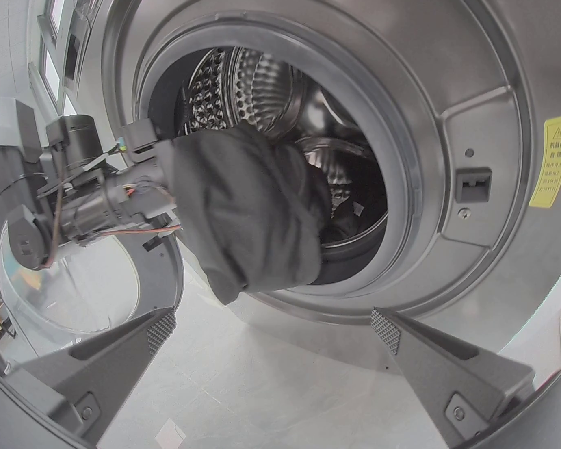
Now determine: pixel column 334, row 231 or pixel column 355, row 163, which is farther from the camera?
I'd go with pixel column 355, row 163.
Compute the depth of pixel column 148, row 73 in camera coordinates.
Roughly 13.8 cm from the viewpoint.
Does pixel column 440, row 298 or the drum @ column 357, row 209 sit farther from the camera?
The drum @ column 357, row 209, I'd say.
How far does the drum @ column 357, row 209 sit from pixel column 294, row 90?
It comes to 26.3 cm.
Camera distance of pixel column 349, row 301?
The depth is 26.5 cm.
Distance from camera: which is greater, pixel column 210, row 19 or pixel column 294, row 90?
Pixel column 294, row 90 is the farther one.
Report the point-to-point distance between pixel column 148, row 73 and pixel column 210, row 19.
Around 8.8 cm.
